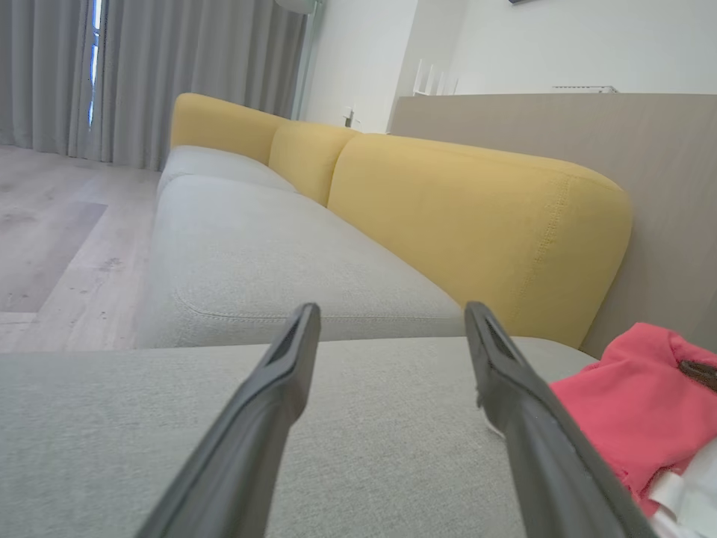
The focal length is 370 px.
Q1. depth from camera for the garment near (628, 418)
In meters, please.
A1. 0.264 meters

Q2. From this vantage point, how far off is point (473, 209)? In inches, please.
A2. 32.6 inches

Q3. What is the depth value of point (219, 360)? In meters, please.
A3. 0.331 meters

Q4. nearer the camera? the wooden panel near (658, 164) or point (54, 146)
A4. The wooden panel near (658, 164)

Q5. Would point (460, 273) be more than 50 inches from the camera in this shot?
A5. No

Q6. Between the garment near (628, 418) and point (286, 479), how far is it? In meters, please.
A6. 0.263 meters

